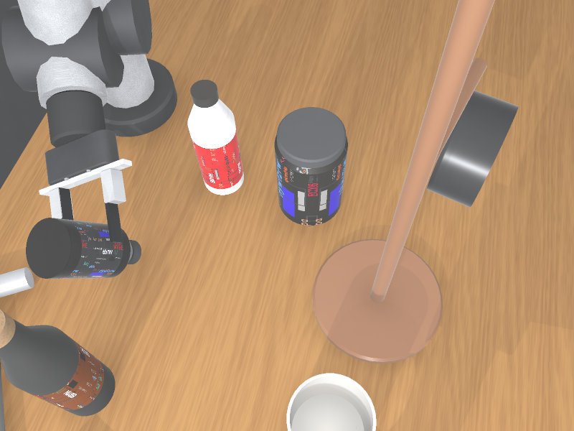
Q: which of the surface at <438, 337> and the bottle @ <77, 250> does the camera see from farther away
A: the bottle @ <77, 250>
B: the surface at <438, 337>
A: B
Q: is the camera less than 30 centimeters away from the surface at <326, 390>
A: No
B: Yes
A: A
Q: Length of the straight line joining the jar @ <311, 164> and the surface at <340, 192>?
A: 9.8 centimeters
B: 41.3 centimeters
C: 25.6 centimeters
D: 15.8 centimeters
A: A
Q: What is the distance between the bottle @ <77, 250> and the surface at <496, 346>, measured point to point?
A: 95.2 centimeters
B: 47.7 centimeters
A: B
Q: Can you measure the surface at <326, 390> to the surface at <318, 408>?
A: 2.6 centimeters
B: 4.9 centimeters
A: A
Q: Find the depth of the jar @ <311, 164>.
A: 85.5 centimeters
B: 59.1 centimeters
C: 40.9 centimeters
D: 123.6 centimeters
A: B
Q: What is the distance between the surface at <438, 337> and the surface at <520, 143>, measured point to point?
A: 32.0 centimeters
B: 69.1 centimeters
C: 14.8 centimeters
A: A
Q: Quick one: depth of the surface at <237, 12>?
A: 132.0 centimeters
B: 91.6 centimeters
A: B
